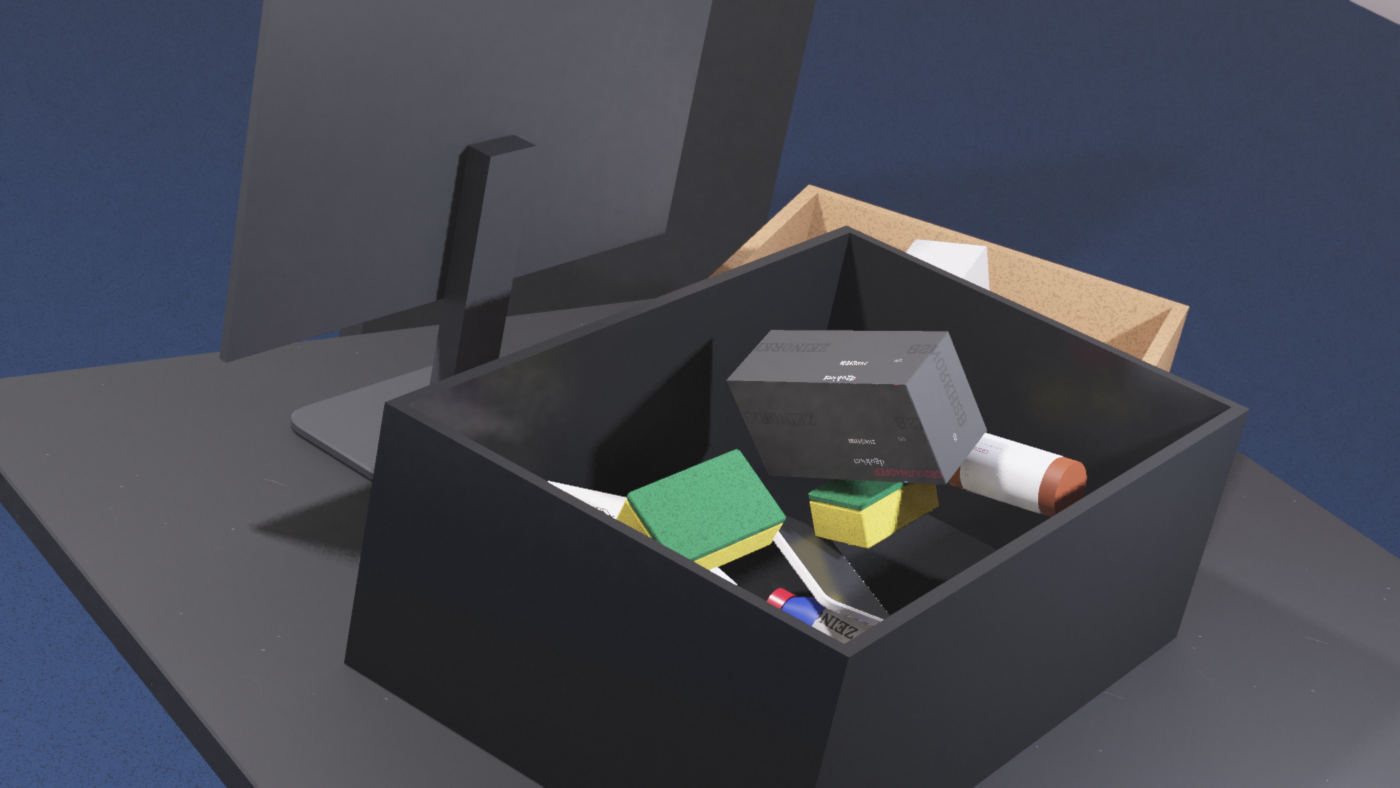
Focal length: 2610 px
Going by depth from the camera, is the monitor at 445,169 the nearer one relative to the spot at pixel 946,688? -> Nope.
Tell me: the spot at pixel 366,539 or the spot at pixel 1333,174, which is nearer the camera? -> The spot at pixel 366,539.
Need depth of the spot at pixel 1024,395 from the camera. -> 2.22 meters.
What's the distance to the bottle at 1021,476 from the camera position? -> 2.04 meters.
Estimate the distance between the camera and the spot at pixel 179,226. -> 4.49 meters.
